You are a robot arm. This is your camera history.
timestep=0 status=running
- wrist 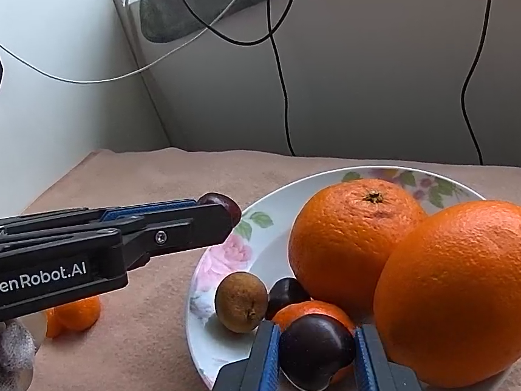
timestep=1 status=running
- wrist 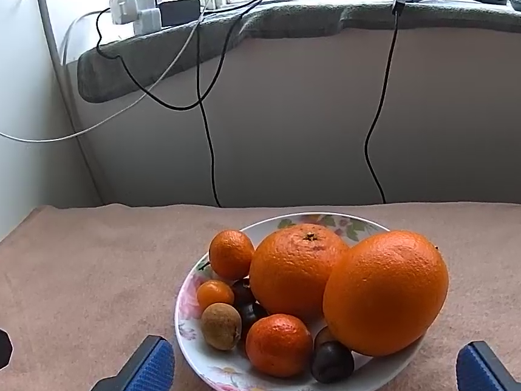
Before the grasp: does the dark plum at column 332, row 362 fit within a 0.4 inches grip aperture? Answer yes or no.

no

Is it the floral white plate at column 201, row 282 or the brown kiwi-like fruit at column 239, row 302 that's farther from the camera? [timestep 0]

floral white plate

